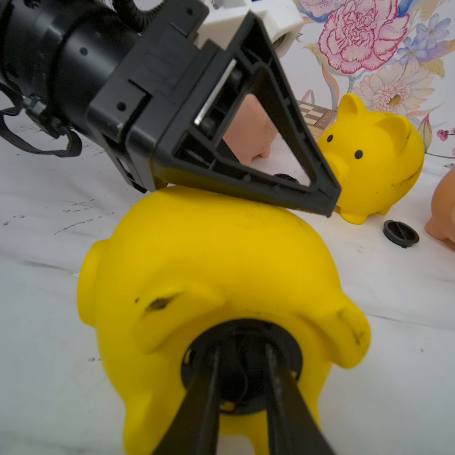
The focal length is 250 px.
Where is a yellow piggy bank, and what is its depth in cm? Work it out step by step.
Position in the image: (372, 144)
Endpoints: (320, 138), (410, 188)
Apparent size = √((410 - 320)² + (188 - 138)²) = 103 px
Actual size ≈ 10.1 cm
Distance from the camera = focal length · actual size / apparent size = 250 · 10.1 / 103 = 24.5 cm
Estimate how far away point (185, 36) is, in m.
0.096
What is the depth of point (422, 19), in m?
0.446
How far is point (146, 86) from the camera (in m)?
0.090
